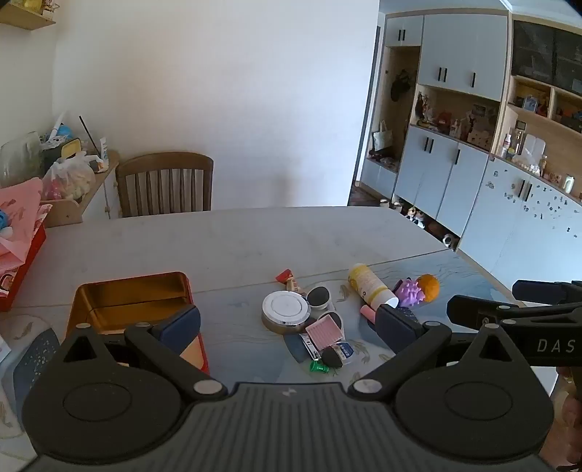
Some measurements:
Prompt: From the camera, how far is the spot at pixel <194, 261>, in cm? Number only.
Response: 52

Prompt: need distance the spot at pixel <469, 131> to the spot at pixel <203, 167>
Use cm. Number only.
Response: 240

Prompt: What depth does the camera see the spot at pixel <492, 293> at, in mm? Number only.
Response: 518

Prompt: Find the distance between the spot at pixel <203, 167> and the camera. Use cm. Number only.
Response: 114

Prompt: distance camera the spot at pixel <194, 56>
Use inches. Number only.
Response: 37

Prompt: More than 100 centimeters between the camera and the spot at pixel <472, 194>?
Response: Yes.

